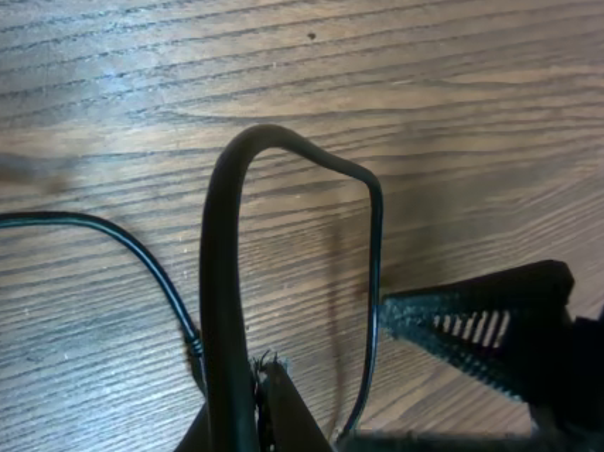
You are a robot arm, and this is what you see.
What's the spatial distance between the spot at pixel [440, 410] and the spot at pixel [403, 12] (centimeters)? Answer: ~22.6 cm
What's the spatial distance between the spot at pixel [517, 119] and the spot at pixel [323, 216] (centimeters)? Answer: ~13.6 cm
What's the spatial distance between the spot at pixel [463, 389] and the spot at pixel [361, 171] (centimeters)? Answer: ~16.5 cm
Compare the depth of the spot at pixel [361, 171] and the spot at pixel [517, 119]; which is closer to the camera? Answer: the spot at pixel [361, 171]
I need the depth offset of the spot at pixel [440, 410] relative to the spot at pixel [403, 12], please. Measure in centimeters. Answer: ~7.4 cm
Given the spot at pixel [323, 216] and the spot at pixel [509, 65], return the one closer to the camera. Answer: the spot at pixel [323, 216]
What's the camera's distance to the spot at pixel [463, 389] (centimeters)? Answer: ~29.5 cm
